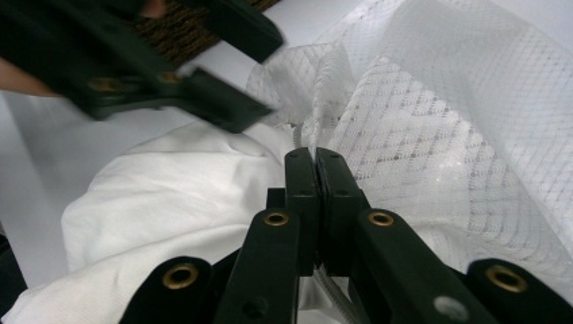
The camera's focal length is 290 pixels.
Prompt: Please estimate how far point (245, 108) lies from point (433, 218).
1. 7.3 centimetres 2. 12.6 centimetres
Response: 2

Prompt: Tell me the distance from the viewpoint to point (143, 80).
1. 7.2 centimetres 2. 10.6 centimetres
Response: 2

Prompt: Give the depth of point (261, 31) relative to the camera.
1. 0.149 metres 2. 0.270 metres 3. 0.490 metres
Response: 1

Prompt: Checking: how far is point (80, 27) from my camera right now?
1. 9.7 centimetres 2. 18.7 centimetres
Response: 1

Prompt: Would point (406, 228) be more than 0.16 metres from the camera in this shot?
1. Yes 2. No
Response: 2

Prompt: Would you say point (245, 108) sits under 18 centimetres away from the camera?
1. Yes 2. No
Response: 1

